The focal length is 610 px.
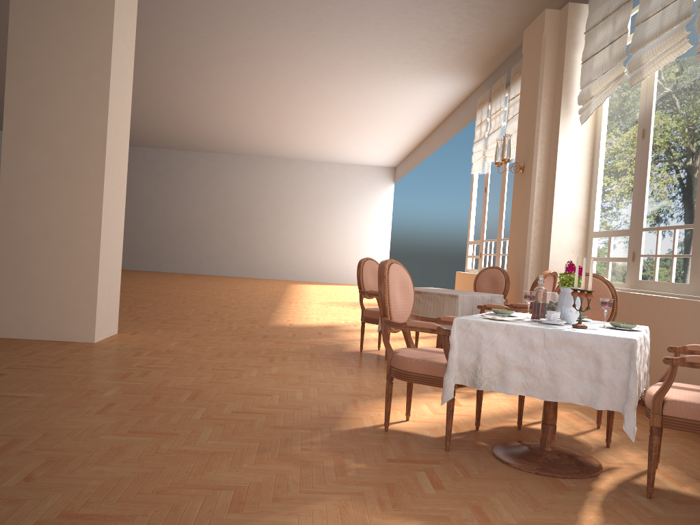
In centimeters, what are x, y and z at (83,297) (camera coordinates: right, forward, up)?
(-237, 540, -25)

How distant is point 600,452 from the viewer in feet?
10.3

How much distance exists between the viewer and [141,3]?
7834 mm

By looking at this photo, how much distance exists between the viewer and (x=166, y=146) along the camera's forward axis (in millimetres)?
19215

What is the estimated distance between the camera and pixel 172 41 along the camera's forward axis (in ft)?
30.2

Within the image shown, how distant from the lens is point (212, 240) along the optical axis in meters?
19.9

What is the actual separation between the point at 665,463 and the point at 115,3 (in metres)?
5.47

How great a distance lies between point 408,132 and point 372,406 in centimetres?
1160

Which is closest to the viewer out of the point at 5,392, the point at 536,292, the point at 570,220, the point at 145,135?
the point at 536,292

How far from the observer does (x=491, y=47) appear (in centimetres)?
853

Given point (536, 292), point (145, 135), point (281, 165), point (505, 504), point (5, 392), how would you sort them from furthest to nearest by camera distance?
point (281, 165)
point (145, 135)
point (5, 392)
point (536, 292)
point (505, 504)

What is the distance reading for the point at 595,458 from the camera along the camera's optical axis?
301 centimetres

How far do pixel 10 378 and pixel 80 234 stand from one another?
1.82m

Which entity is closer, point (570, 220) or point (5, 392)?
point (5, 392)

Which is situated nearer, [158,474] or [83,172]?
[158,474]

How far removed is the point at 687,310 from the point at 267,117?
11.5 m

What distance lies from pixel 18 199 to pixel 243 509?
432 centimetres

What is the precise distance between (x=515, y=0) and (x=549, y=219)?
2870 mm

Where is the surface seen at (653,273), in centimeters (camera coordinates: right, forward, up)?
(232, 463, -2)

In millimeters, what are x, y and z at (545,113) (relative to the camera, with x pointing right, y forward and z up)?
(1902, 5887, 1522)

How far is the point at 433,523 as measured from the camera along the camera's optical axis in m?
2.16

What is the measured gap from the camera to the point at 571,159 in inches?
226

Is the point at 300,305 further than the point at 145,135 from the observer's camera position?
No
